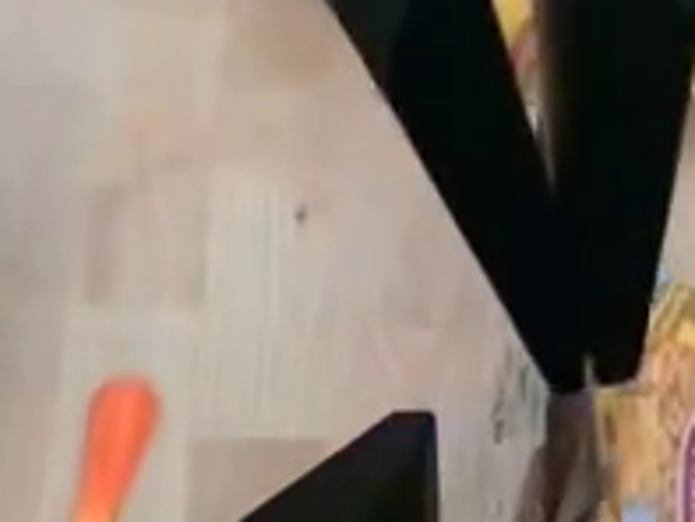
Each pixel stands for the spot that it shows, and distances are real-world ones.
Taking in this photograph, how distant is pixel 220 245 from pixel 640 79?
13.86 inches

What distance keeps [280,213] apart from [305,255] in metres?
0.021

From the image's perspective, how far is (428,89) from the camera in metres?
0.096

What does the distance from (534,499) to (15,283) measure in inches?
13.44

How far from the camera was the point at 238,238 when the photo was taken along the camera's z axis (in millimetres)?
443

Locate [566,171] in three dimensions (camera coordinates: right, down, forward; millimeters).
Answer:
(20, -8, 100)

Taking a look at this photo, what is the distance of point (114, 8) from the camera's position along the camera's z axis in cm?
49.5

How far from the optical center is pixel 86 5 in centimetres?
49.5

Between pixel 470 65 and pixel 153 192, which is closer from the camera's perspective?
pixel 470 65

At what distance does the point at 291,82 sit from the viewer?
48.2 centimetres

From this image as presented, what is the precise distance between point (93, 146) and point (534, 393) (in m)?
0.366

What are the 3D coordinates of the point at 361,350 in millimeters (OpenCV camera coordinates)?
(7, 33, 422)

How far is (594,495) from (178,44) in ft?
1.338

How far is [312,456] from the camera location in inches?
15.76

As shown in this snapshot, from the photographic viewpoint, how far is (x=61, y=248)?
43.6cm

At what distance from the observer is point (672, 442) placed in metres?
0.364

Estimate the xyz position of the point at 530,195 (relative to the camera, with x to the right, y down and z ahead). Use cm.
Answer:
(1.6, -0.6, 10.0)

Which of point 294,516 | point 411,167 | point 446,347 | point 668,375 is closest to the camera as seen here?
point 294,516

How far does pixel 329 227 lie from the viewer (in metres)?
0.448

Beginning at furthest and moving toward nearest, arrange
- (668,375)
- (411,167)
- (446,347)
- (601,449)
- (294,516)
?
(411,167)
(446,347)
(668,375)
(601,449)
(294,516)

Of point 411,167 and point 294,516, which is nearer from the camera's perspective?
point 294,516

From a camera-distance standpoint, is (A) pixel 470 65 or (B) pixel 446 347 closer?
(A) pixel 470 65
